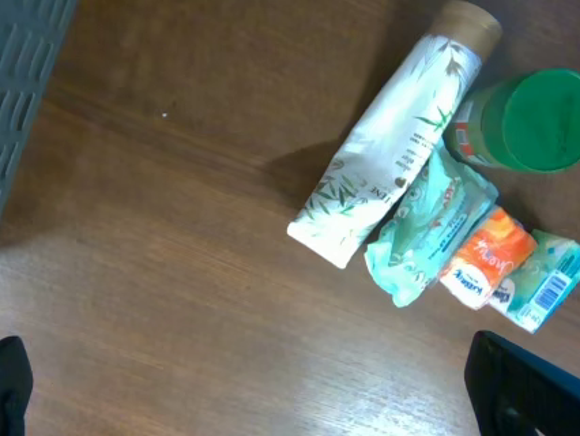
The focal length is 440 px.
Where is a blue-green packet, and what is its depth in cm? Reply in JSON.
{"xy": [537, 288], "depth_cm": 33.3}
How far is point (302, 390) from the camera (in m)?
0.39
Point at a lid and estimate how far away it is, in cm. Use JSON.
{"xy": [552, 121], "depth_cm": 28.0}
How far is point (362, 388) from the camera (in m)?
0.40
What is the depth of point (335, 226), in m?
0.33
